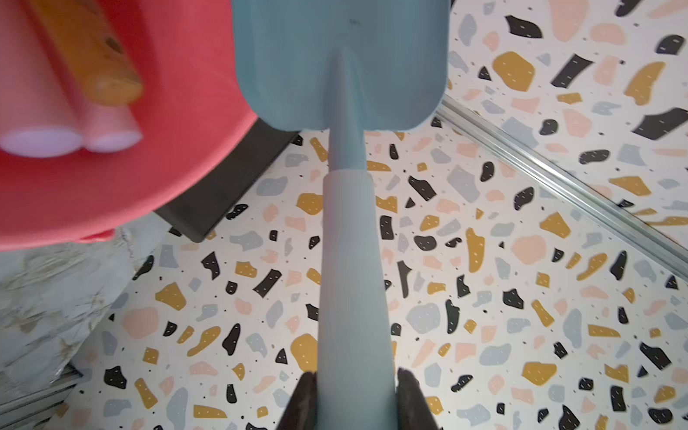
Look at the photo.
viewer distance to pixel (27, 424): 0.456 metres
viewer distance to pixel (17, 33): 0.125 metres
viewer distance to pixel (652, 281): 0.516 metres
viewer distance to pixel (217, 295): 0.528 metres
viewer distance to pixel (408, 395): 0.077 metres
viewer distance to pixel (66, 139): 0.131 metres
